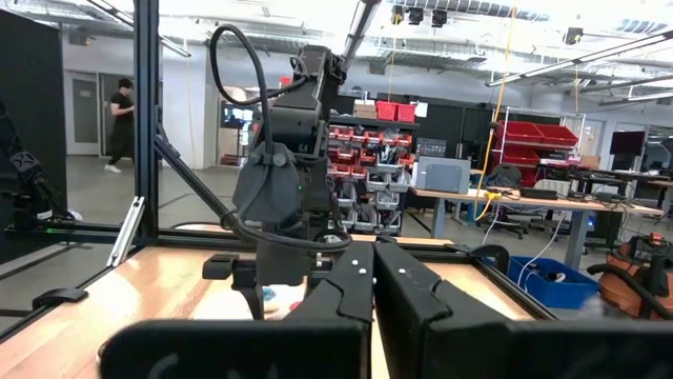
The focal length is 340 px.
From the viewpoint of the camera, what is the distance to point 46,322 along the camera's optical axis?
43.9cm

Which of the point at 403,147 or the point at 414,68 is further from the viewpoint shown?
the point at 414,68

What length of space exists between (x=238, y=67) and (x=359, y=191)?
3174 mm

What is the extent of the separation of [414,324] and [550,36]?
5.85m

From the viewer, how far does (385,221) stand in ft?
8.73

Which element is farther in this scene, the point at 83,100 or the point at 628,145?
the point at 83,100

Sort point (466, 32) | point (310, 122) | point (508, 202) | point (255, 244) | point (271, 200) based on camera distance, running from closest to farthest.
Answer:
point (271, 200), point (310, 122), point (255, 244), point (508, 202), point (466, 32)

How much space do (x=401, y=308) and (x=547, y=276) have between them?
10.754ft

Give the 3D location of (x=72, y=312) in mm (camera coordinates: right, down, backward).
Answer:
(-368, 167, -465)

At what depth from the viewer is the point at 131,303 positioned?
50.2cm

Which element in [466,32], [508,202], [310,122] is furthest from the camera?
[466,32]

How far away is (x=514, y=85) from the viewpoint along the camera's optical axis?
5211mm

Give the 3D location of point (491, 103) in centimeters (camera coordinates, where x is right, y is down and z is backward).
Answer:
(230.1, -131.1, -507.5)

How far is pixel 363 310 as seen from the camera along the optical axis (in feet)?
0.20

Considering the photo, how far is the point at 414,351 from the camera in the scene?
65 millimetres

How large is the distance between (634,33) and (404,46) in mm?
2786

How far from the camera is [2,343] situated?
39.4 cm

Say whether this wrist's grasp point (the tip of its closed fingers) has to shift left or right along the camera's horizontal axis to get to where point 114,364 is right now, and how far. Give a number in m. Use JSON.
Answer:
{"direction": "left", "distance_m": 0.035}

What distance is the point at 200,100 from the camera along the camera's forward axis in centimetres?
483.3

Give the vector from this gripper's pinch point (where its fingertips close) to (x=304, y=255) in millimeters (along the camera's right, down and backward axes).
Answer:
(-45, 47, -240)

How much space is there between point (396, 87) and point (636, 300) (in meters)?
3.78

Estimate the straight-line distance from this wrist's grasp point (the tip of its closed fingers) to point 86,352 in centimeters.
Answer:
44.3

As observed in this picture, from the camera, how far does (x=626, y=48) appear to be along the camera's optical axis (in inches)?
174.69

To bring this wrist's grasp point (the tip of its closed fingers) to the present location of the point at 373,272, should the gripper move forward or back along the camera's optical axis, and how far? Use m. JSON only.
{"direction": "back", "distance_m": 0.023}

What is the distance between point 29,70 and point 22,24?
0.27 meters

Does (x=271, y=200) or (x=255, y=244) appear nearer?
(x=271, y=200)

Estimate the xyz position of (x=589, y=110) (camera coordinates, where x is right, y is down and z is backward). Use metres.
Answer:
(3.840, -1.240, -5.142)
